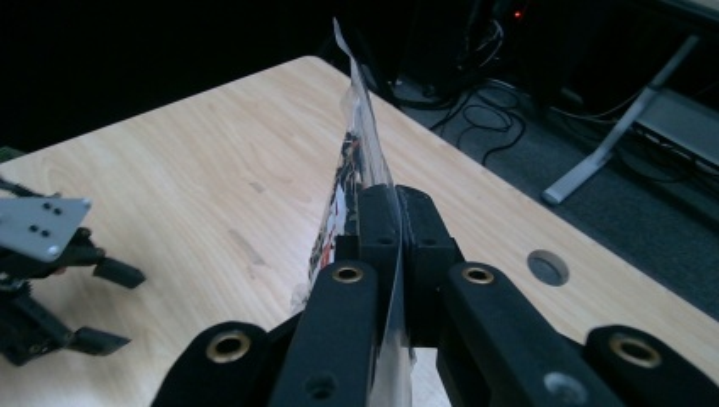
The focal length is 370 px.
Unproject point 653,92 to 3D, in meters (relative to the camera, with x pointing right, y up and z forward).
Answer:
(1.026, 0.386, 1.271)

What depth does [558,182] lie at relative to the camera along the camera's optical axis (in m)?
1.414

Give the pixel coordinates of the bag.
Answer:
[360, 153]

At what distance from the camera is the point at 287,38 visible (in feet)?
4.582

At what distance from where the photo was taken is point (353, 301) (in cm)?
6.5

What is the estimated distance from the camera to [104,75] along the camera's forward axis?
1.004m

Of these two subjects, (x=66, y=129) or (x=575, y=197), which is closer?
(x=66, y=129)

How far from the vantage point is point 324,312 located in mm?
62

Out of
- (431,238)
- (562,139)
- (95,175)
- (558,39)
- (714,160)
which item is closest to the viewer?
(431,238)

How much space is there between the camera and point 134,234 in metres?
0.412

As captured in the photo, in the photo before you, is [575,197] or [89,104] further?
[575,197]

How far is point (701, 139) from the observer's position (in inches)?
49.33

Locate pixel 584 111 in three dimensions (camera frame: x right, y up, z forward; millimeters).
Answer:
(1098, 449, 1782)

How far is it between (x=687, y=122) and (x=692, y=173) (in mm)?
471

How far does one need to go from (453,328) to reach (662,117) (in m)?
1.667

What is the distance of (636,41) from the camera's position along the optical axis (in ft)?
4.993

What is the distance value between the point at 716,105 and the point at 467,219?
4.461 ft

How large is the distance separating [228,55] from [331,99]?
827 mm
